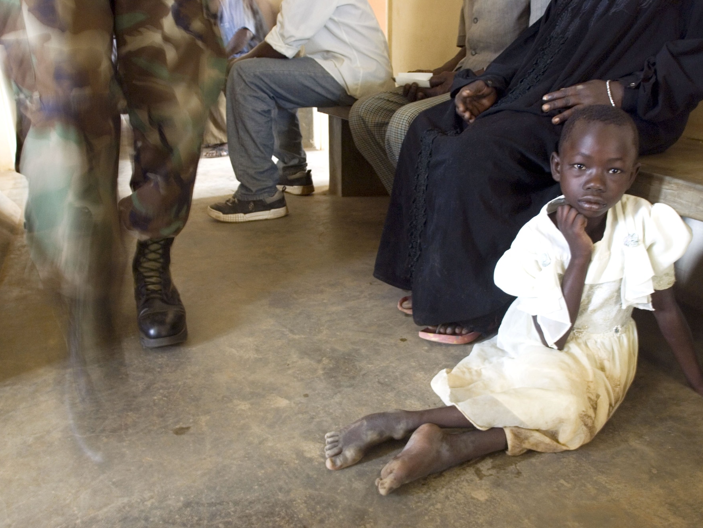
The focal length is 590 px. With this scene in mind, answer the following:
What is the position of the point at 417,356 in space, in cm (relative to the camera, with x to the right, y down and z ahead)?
(18, 25, 158)

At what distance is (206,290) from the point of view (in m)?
2.01

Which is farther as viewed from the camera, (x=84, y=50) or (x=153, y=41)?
(x=153, y=41)

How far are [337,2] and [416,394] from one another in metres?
2.01

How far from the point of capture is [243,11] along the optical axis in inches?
151

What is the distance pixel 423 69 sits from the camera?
3489mm

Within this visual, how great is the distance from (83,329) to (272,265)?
1306mm

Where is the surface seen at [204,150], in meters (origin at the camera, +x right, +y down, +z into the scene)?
(-1.09, -0.84, 4.40)

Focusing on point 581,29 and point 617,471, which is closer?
point 617,471

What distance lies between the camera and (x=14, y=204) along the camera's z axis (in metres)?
2.81

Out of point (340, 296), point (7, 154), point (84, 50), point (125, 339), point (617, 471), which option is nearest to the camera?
point (84, 50)

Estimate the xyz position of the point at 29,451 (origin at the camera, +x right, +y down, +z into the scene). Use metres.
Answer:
(-0.65, 0.38, 1.21)

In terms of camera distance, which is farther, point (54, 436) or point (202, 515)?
point (54, 436)

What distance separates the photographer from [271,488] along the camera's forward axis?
1.10 meters

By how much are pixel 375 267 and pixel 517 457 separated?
0.86 m

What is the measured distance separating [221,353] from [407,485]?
0.69 meters

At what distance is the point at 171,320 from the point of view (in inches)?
63.2

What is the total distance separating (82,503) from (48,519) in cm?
6

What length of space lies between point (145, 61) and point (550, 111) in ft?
3.38

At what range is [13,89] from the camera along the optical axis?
109 cm

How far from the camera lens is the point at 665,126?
160 centimetres

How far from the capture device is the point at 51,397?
4.56ft

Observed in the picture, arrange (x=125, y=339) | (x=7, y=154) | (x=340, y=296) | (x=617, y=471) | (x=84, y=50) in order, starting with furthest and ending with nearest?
(x=7, y=154)
(x=340, y=296)
(x=125, y=339)
(x=617, y=471)
(x=84, y=50)
